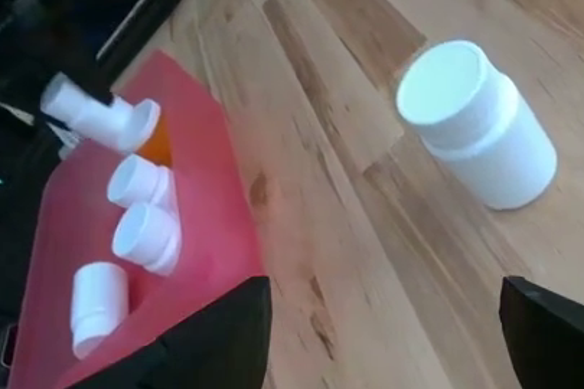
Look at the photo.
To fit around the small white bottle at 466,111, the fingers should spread 3.7 cm.
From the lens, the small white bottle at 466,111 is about 15.7 cm away.
